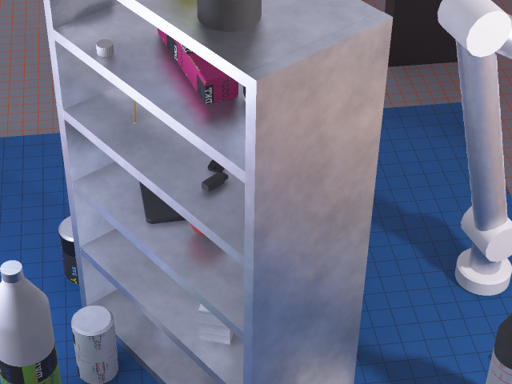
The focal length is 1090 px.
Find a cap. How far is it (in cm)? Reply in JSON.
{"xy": [105, 48], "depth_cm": 145.4}
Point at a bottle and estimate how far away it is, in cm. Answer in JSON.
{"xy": [26, 331], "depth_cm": 153.4}
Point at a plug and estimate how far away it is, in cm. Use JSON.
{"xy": [214, 182], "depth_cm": 145.7}
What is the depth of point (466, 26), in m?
1.526
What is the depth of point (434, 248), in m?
2.014
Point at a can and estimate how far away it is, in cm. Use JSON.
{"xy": [95, 344], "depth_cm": 168.7}
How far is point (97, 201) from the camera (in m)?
1.654
